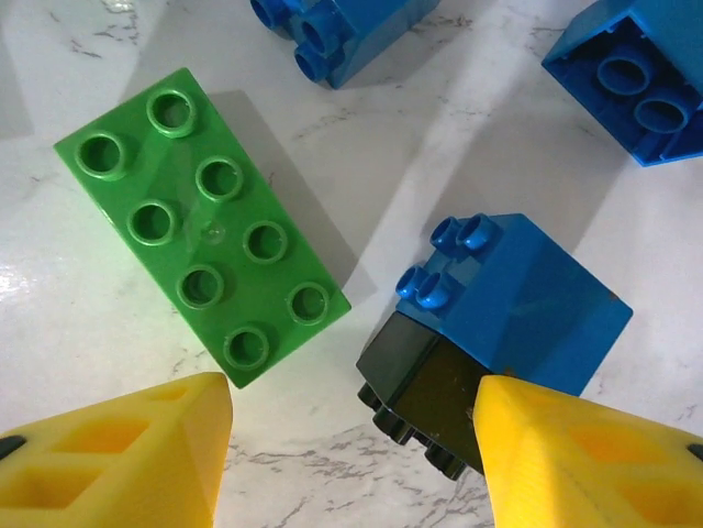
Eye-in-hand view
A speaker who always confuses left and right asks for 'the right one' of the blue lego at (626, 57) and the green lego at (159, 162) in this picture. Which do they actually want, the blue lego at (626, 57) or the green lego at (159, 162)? The green lego.
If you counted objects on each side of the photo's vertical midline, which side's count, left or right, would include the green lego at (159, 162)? Left.
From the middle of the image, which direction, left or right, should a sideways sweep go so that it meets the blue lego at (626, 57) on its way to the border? Right.
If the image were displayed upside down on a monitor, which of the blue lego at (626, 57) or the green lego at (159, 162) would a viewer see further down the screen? The blue lego.
